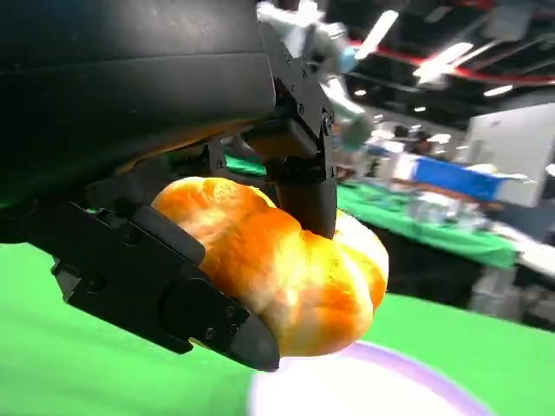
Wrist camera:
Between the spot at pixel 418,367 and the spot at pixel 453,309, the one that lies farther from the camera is the spot at pixel 453,309.
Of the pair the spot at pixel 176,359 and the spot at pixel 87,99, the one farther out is the spot at pixel 176,359.
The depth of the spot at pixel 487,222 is 103 cm.
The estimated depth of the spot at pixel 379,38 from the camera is 517 cm.
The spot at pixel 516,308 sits 272 cm from the camera.
